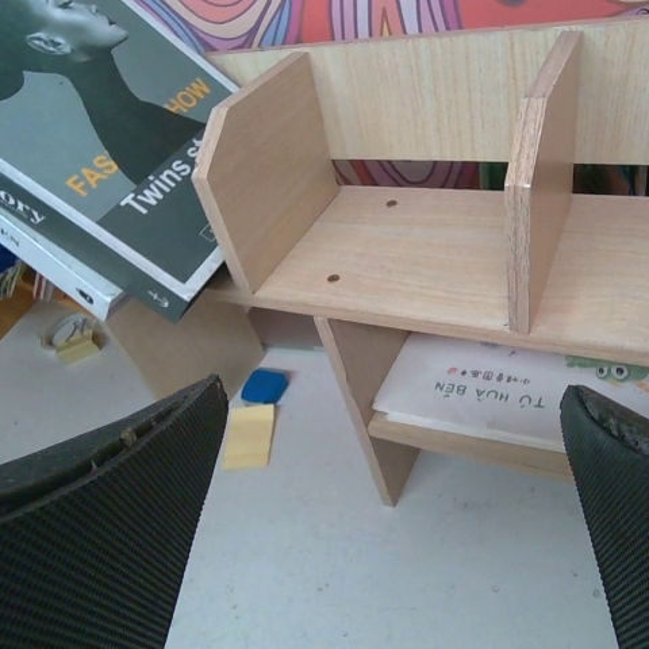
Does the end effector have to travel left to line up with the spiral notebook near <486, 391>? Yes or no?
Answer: No.
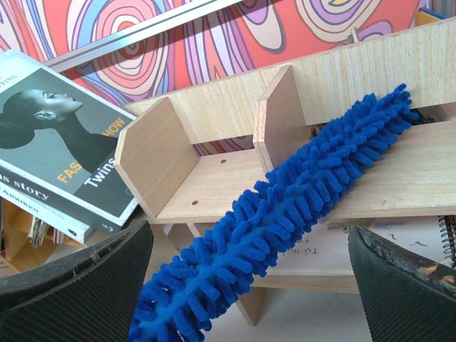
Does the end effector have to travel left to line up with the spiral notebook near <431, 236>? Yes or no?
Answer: No.
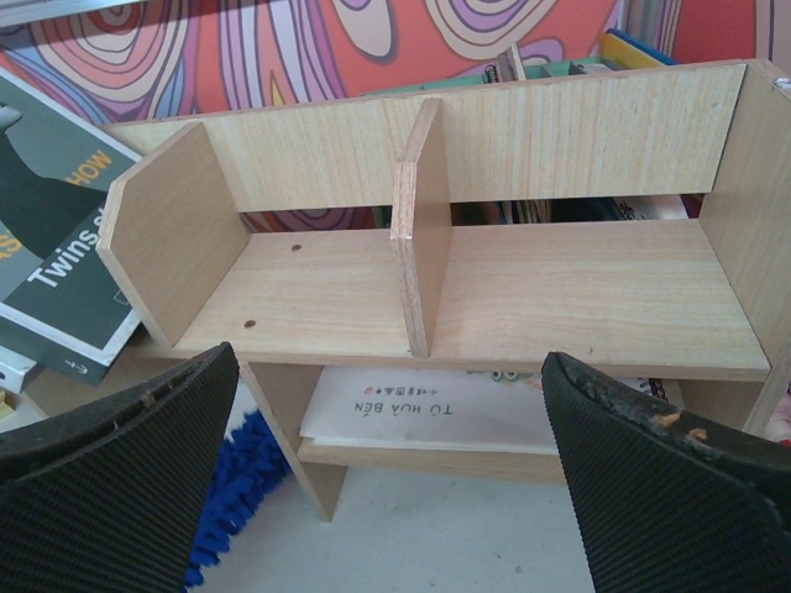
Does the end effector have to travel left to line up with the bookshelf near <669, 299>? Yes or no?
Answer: No.
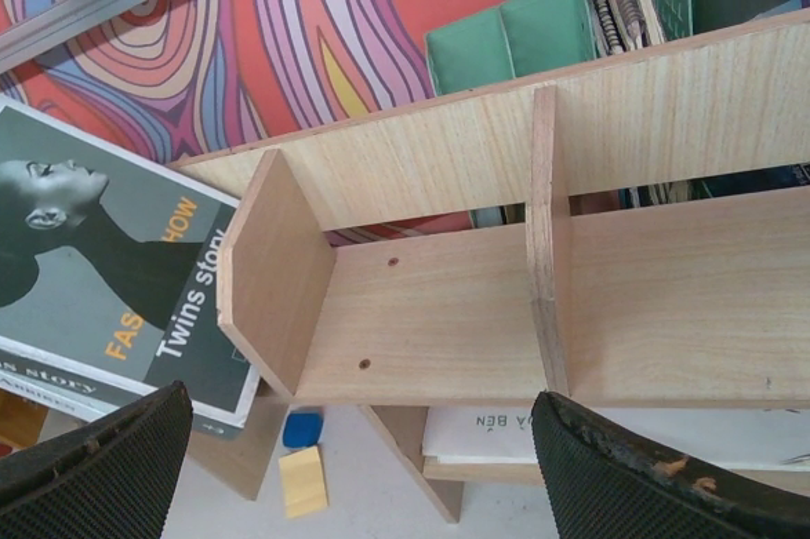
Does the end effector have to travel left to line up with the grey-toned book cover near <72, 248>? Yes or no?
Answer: Yes.
